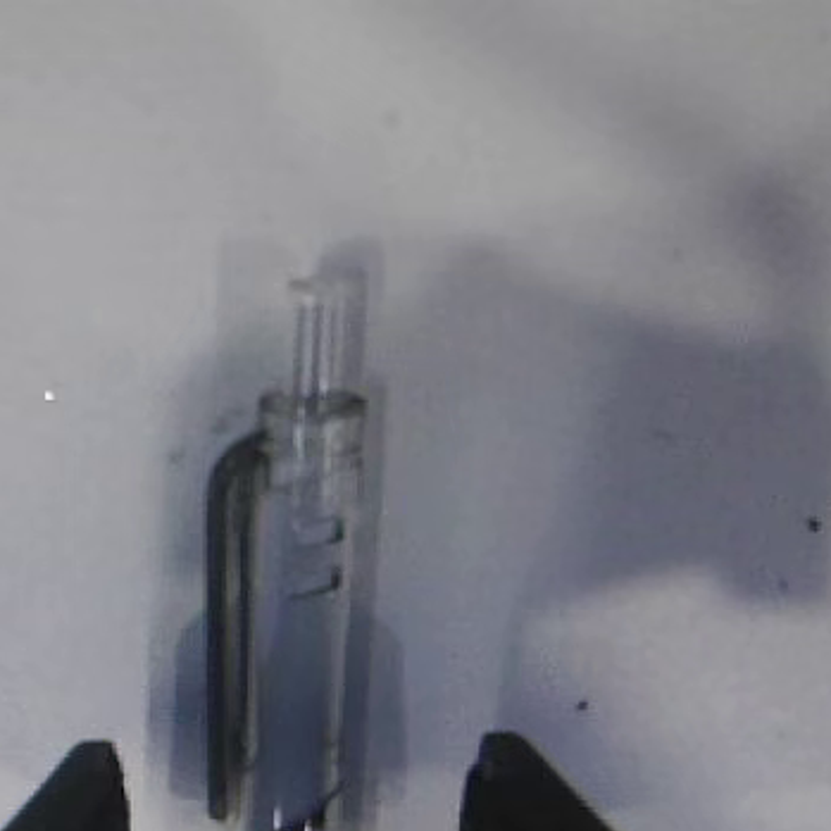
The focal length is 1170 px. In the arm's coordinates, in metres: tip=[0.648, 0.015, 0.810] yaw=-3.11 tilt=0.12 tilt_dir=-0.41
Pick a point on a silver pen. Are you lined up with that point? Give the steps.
Silver pen: at (284, 489)
Going straight down, the gripper lands at: (287, 758)
Gap right in the picture ~ -0.001 m
Gap up in the picture ~ 0.028 m
Picture right, in the arm's axes = (cos(yaw), sin(yaw)) = (cos(-3.11), sin(-3.11)) = (-1.000, -0.032)
Picture up, in the arm's axes = (-sin(yaw), cos(yaw)) = (0.032, -1.000)
Move = gap right * picture right + gap up * picture up = -0.001 * (-1.000, -0.032) + 0.028 * (0.032, -1.000) = (0.002, -0.028) m
Target = tip + move = (0.648, 0.015) + (0.002, -0.028) = (0.650, -0.013) m
Length of the move = sqrt(0.002**2 + (-0.028)**2) = 0.028 m
Lined up (within 0.02 m)? 0.028 >= 0.02, so no
